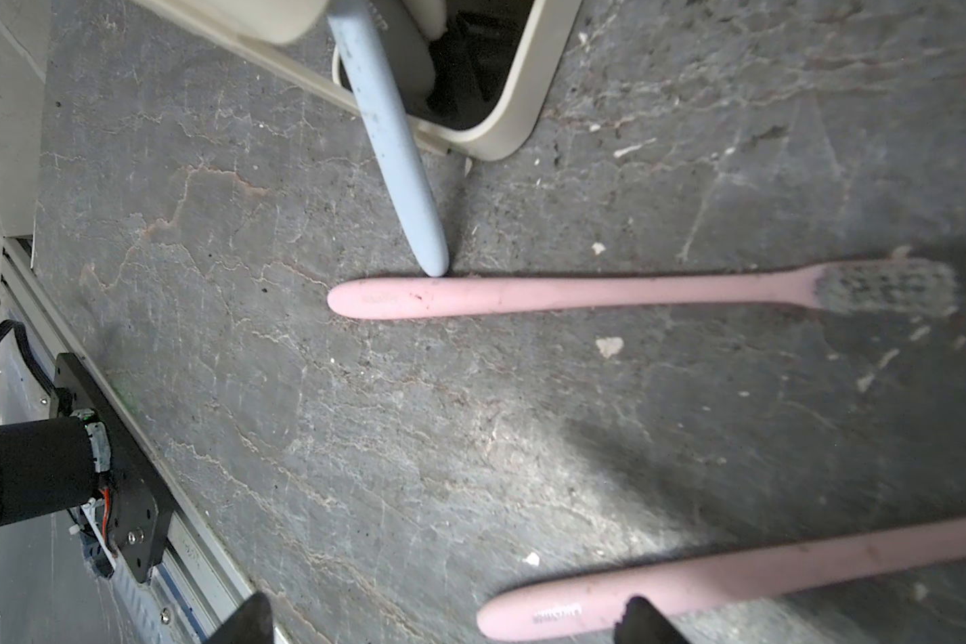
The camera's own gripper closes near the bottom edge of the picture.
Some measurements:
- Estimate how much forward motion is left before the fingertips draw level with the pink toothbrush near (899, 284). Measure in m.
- 0.033 m
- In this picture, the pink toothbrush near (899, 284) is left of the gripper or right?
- right
